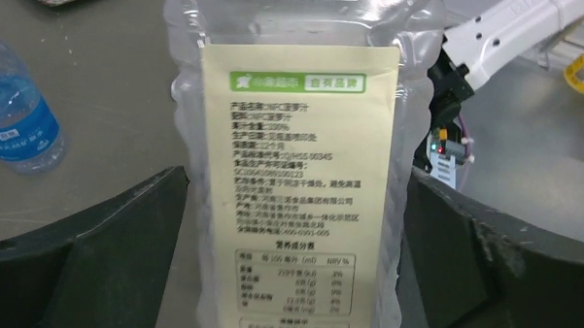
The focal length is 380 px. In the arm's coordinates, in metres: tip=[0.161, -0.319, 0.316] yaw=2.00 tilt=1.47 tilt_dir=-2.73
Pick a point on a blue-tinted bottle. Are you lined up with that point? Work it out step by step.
Blue-tinted bottle: pixel (14, 121)
Spot straight below the gripper: (243, 305)
Gap right in the image: about -0.224 m
Gap up in the image: about 0.125 m
Image right, in the arm's axes = (cos(yaw), sin(yaw)) = (cos(2.00), sin(2.00)) = (-0.416, 0.909)
Image up, in the arm's axes = (-sin(yaw), cos(yaw)) = (-0.909, -0.416)
Move = gap right * image right + gap up * image up = -0.224 * (-0.416, 0.909) + 0.125 * (-0.909, -0.416) = (-0.020, -0.256) m
Goal = tip + move = (0.161, -0.319) + (-0.020, -0.256) = (0.141, -0.575) m
Length of the move = sqrt((-0.020)^2 + (-0.256)^2) = 0.257 m
Lined up (within 0.02 m)? 0.257 >= 0.02, so no
